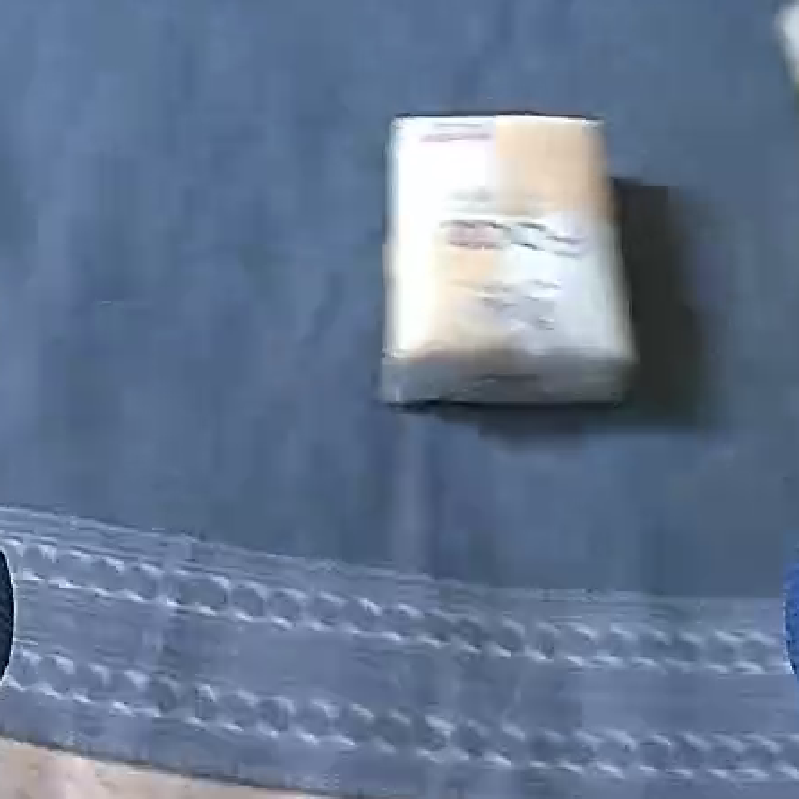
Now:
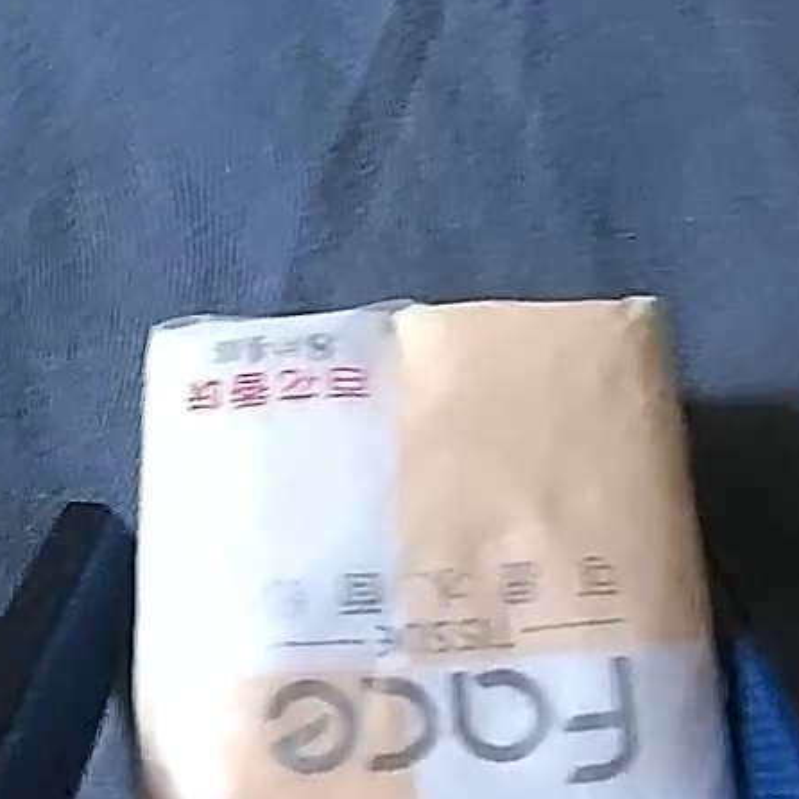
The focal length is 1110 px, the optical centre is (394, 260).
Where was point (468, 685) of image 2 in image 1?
[522, 226]
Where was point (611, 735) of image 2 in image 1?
[575, 246]
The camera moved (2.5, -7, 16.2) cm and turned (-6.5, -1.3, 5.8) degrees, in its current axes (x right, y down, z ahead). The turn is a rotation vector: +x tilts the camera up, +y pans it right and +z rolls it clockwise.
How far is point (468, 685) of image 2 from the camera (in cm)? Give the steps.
In image 1: (522, 226)
Lens distortion: too large to triangulate
Depth by eye ≈ 7.8 cm
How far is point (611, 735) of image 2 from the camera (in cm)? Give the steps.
In image 1: (575, 246)
Lens distortion: too large to triangulate
Depth by eye ≈ 7.5 cm
